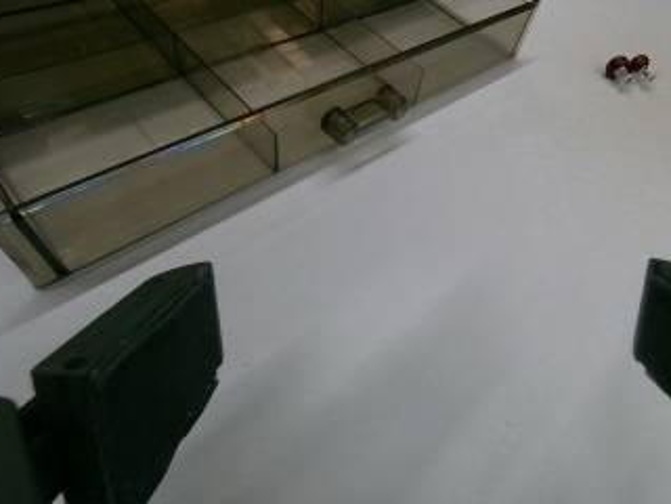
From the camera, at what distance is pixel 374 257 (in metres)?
0.15

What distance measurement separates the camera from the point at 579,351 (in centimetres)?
13.3

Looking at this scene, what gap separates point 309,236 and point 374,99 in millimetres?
59

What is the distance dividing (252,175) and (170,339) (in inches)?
3.75

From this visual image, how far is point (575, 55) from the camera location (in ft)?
0.78

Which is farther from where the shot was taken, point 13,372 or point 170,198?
point 170,198

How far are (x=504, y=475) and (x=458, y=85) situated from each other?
0.17m

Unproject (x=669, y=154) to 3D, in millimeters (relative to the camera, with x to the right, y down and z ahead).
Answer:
(153, -45, 193)

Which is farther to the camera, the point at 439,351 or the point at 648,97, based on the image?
the point at 648,97

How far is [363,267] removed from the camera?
0.482ft

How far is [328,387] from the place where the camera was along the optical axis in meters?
0.12

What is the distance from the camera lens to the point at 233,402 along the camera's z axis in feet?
0.40

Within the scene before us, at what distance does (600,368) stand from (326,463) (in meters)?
0.09

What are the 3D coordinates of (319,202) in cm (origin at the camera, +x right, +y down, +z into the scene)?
(-0.5, -1.7, 16.2)

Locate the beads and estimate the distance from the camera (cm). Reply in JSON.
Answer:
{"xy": [628, 68], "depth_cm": 22.3}

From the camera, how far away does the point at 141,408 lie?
0.215 feet

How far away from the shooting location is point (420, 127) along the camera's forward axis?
0.19 m

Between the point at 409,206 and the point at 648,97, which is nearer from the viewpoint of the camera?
the point at 409,206
